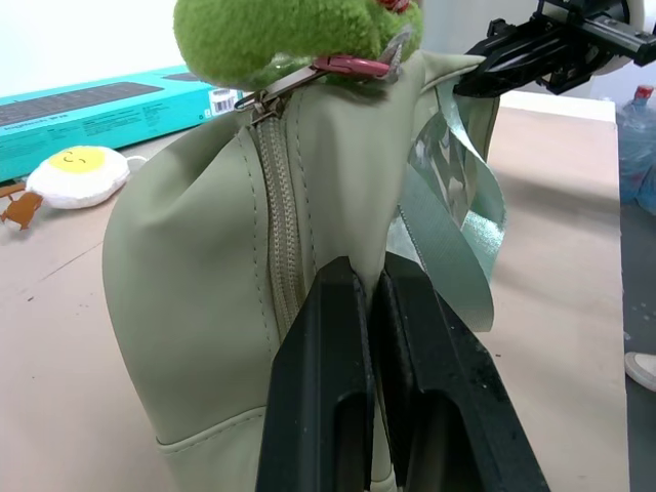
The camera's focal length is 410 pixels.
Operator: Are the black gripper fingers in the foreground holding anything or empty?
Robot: They are closed on a fold of the pale green bag.
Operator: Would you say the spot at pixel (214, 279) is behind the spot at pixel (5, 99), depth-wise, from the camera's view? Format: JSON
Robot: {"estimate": false}
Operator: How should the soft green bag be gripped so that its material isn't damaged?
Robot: Gently, by a fold of material
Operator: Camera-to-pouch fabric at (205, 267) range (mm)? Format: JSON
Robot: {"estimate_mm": 104}
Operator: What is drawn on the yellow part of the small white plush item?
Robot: A simple smiley face
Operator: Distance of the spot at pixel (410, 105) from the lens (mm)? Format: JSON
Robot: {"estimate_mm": 111}
